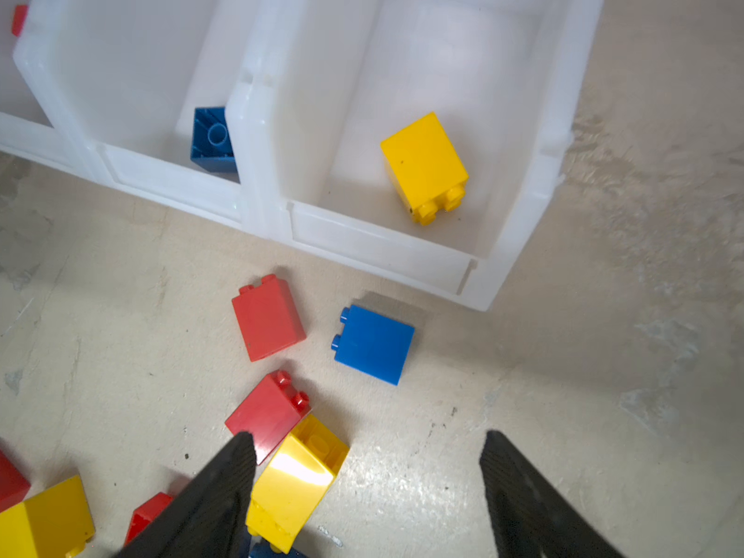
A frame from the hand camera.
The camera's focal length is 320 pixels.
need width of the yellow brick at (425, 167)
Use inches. I'd estimate 1.3 inches.
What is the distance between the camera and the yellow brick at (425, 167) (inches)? Approximately 6.3 inches.
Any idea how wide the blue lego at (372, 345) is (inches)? It's about 1.5 inches across.
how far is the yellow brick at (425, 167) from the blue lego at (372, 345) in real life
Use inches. I get 3.7 inches.
